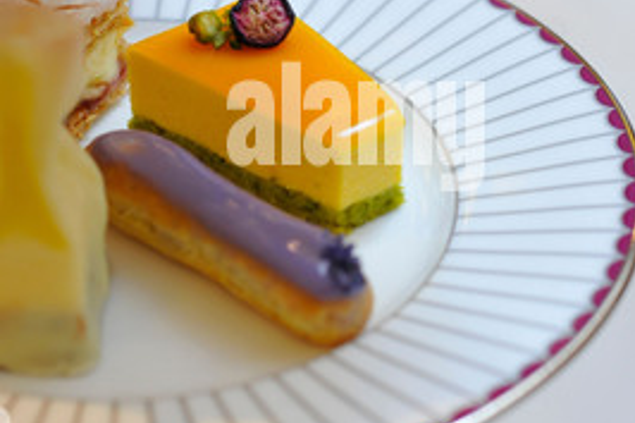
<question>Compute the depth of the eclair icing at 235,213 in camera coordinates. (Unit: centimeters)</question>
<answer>It's roughly 46.7 cm from the lens.</answer>
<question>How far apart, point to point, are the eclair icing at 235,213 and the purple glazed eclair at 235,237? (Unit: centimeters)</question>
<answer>Close to 0.6 cm.</answer>
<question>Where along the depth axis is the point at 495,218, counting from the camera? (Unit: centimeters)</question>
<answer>That's 48.4 cm.</answer>
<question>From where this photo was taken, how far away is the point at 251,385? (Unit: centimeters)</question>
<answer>The camera is 44.4 cm from the point at 251,385.</answer>
